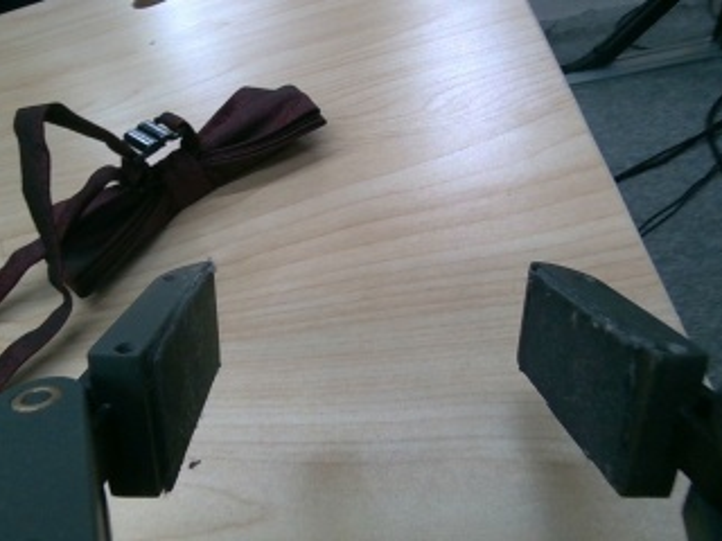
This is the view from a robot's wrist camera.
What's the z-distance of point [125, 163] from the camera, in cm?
~18.1 cm

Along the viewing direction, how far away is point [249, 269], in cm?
~17.1 cm

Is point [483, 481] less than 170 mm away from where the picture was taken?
yes

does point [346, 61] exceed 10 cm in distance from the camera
yes

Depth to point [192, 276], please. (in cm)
~9.3 cm

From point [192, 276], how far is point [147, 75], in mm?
~250 mm

